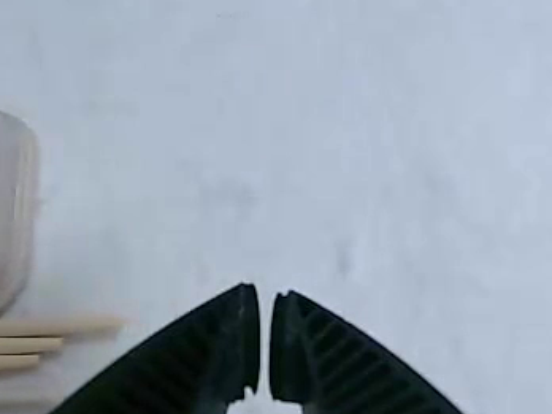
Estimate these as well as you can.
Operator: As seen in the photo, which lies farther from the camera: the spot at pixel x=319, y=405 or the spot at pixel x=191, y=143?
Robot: The spot at pixel x=191, y=143.
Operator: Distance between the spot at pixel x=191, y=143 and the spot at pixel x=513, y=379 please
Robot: 13.1 cm.
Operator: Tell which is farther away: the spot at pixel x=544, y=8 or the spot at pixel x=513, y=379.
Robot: The spot at pixel x=544, y=8.
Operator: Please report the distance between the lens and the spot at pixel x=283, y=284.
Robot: 23.4 cm.
